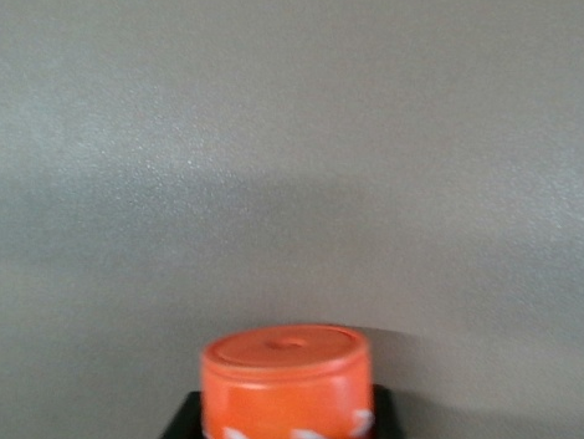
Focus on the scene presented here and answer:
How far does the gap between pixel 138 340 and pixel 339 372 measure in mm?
77

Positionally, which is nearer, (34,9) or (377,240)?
(377,240)

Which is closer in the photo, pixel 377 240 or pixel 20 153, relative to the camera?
pixel 377 240

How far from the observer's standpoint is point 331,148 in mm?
151

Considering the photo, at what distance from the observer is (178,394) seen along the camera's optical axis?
16.1 cm

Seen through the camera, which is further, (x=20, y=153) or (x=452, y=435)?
(x=20, y=153)

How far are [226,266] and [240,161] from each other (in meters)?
0.03

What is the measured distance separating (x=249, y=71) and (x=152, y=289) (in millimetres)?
78

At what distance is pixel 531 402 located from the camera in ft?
0.46

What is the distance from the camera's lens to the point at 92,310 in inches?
6.55

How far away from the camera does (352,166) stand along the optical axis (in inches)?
5.89

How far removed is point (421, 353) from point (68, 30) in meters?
0.16

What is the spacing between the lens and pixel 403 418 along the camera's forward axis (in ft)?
0.48

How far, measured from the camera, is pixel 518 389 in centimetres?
14.1

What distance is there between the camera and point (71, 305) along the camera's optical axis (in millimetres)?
168

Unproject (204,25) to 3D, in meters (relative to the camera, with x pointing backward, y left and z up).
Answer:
(-0.158, 0.028, 0.062)

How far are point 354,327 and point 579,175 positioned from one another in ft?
0.27

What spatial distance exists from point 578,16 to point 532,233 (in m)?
0.07

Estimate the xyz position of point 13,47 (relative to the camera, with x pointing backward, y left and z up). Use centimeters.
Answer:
(-17.0, 9.5, 5.8)

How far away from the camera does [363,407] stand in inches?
4.89

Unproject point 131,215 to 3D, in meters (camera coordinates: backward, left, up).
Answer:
(-0.163, 0.053, 0.001)
